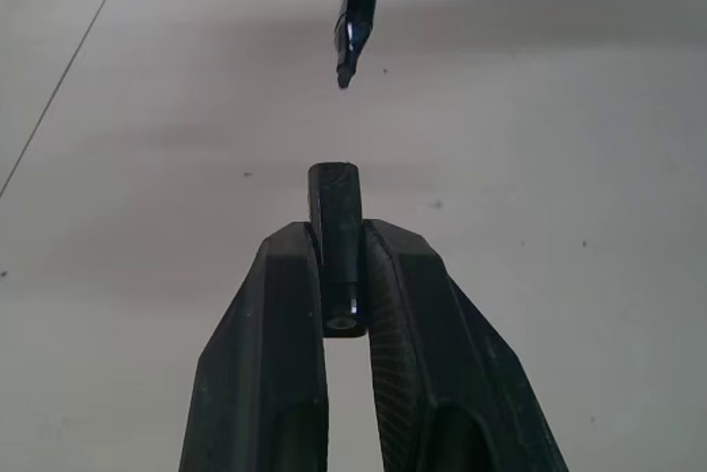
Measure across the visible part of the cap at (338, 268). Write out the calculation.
Real size ≈ 3.2 cm
Edge pixels: (331, 162), (344, 337)
Size in pixels = √((344 - 331)² + (337 - 162)²) = 175 px
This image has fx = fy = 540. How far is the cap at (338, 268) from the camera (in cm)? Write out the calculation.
Distance from the camera = focal length · real size / size in pixels = 540 · 3.2 / 175 = 9.9 cm
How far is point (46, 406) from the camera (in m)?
0.184
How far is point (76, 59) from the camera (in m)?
0.310
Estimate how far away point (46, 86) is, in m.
0.297
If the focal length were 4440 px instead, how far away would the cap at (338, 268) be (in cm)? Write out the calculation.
Distance from the camera = focal length · real size / size in pixels = 4440 · 3.2 / 175 = 81.2 cm
